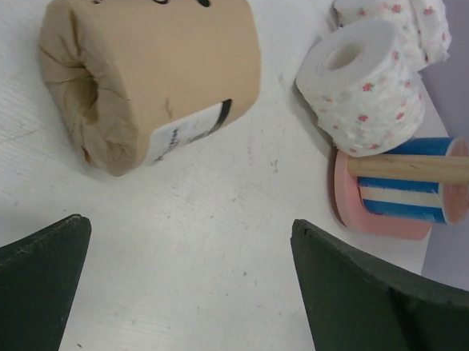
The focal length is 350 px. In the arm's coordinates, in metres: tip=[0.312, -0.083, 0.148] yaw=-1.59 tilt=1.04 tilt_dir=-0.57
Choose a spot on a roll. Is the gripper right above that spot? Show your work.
Roll: pixel (149, 53)
Spot straight below the gripper: (69, 198)
Gap right in the image ~ 0.006 m
Gap up in the image ~ 0.083 m
Image right, in the arm's axes = (cos(yaw), sin(yaw)) = (cos(-1.59), sin(-1.59)) = (-0.019, -1.000)
Image up, in the arm's axes = (-sin(yaw), cos(yaw)) = (1.000, -0.019)
Move = gap right * image right + gap up * image up = 0.006 * (-0.019, -1.000) + 0.083 * (1.000, -0.019) = (0.083, -0.008) m
Goal = tip + move = (0.312, -0.083) + (0.083, -0.008) = (0.395, -0.091) m
Length of the move = sqrt(0.083**2 + (-0.008)**2) = 0.083 m
Lined up (within 0.02 m)? 0.083 >= 0.02, so no
